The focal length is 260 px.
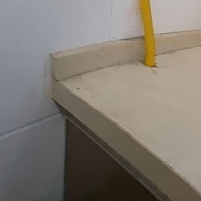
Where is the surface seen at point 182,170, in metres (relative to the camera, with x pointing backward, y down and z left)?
(-0.259, 0.071, -0.090)

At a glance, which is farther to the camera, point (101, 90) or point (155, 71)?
point (155, 71)

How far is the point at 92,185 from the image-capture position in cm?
44.8

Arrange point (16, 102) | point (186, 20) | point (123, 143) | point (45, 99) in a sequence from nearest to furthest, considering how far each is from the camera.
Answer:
point (123, 143)
point (16, 102)
point (45, 99)
point (186, 20)

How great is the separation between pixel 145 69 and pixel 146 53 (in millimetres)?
31

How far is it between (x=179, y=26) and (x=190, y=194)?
1.456 feet

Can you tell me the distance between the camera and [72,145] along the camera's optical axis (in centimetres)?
46.5

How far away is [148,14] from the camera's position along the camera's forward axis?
1.468 feet

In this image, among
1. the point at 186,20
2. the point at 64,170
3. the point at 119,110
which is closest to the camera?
the point at 119,110

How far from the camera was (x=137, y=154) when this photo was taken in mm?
297

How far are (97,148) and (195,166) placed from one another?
17.2cm

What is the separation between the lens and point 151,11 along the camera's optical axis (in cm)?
49.0

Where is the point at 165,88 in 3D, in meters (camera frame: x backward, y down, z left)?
(-0.416, -0.022, -0.107)

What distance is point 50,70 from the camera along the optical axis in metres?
0.395

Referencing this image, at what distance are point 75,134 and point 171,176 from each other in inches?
8.69

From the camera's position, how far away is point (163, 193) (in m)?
0.284

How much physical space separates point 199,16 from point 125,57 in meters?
0.303

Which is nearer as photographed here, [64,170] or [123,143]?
[123,143]

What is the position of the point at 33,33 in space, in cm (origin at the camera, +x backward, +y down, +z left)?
(-34.7, -9.7, 9.1)

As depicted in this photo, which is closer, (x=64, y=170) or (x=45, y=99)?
(x=45, y=99)

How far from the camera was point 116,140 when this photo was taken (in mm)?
322

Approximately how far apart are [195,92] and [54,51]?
242 millimetres

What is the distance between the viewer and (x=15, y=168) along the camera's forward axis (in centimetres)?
43.4
